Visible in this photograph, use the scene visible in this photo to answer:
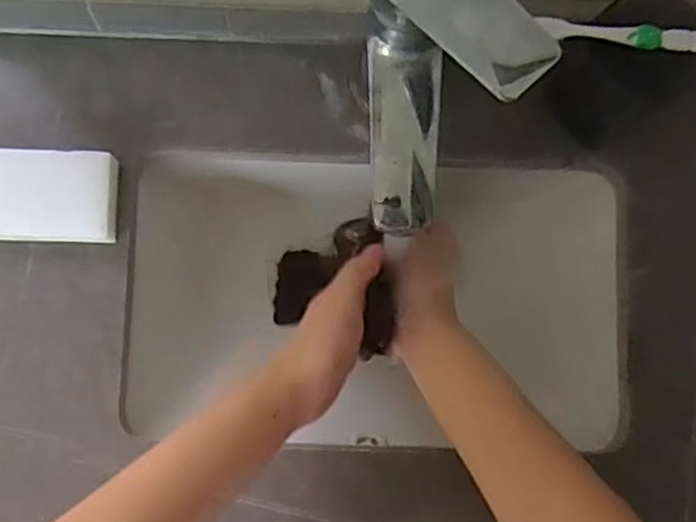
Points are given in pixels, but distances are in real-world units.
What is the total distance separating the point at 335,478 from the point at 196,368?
0.151 meters

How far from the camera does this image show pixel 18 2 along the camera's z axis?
1.563ft

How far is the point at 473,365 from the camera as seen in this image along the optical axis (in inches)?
15.98

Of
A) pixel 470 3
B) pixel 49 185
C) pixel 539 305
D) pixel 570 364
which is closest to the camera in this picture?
pixel 470 3

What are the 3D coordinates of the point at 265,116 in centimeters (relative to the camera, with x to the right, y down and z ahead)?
(-6.0, -10.4, 51.0)

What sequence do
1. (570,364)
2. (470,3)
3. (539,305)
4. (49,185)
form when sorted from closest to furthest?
(470,3), (49,185), (570,364), (539,305)

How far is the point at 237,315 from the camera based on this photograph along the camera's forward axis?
1.970 ft

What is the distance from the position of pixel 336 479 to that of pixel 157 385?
15.7 cm

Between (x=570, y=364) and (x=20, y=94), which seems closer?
(x=20, y=94)

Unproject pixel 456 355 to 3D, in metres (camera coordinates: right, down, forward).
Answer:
(0.063, 0.055, 0.409)

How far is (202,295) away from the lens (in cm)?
58.3

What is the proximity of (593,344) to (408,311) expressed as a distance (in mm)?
211

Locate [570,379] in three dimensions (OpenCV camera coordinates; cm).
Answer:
(17.4, 9.3, 54.9)

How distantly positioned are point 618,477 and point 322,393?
0.253 metres

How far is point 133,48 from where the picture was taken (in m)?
0.505

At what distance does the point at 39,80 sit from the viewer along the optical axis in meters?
0.498

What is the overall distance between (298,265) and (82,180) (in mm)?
213

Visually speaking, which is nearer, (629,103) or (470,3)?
(470,3)

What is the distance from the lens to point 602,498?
0.357 metres

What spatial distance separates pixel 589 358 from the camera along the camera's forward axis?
0.552 m

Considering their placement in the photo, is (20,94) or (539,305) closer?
(20,94)

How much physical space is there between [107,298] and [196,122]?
0.468 ft

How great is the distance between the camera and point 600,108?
523 millimetres
